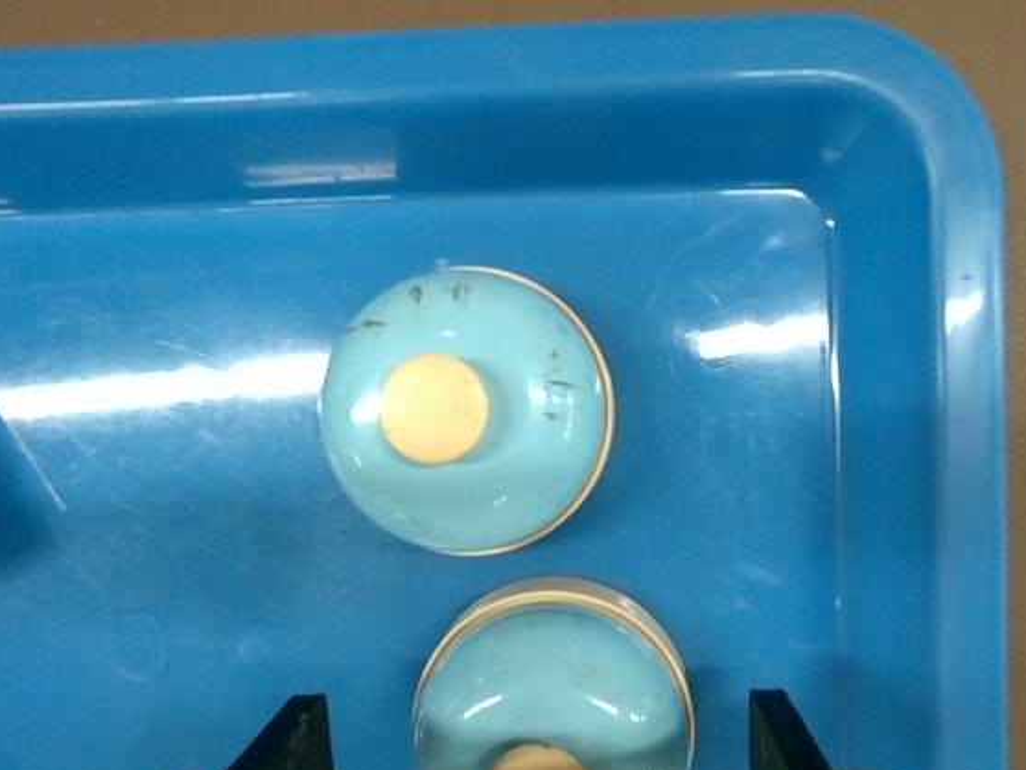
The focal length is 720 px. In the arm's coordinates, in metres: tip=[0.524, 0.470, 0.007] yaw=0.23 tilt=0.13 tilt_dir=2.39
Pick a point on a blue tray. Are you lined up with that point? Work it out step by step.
Blue tray: pixel (759, 201)
Where the gripper would land: (539, 704)
Offset right in the image ≈ 0.053 m
Offset up in the image ≈ 0.116 m
Image right, in the arm's axes = (cos(yaw), sin(yaw)) = (cos(0.23), sin(0.23)) = (0.974, 0.228)
Image up, in the arm's axes = (-sin(yaw), cos(yaw)) = (-0.228, 0.974)
Move = offset right × image right + offset up × image up = 0.053 × (0.974, 0.228) + 0.116 × (-0.228, 0.974) = (0.025, 0.125) m
New position = tip + move = (0.524, 0.470) + (0.025, 0.125) = (0.549, 0.595) m
Distance to move = √(0.025² + 0.125²) = 0.127 m
Lined up (within 0.02 m)? 0.127 ≥ 0.02, so no
